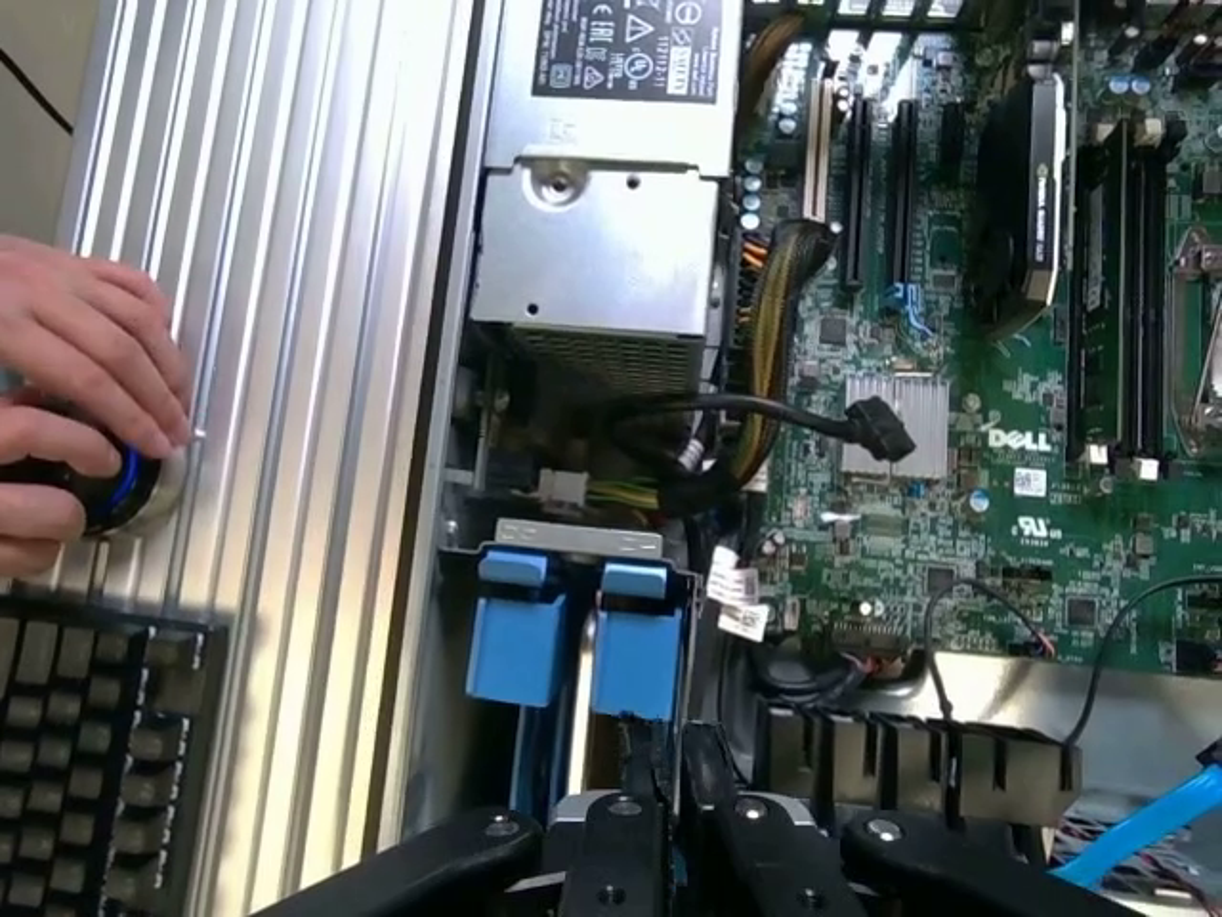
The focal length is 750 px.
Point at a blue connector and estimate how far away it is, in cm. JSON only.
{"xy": [638, 644], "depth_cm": 19.5}
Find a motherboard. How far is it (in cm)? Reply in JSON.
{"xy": [1058, 482], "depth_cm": 32.3}
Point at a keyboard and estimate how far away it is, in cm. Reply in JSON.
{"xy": [107, 692], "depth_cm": 33.0}
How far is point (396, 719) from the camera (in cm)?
18.3
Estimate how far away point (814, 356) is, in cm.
34.0
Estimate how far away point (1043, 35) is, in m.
0.286
